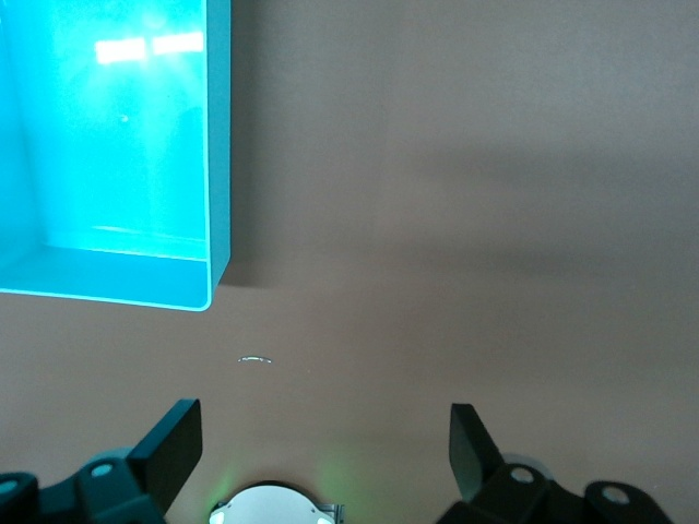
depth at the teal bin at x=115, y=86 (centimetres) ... 42.5
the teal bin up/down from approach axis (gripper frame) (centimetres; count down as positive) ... -22.1
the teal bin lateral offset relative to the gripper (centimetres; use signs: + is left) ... 23.1
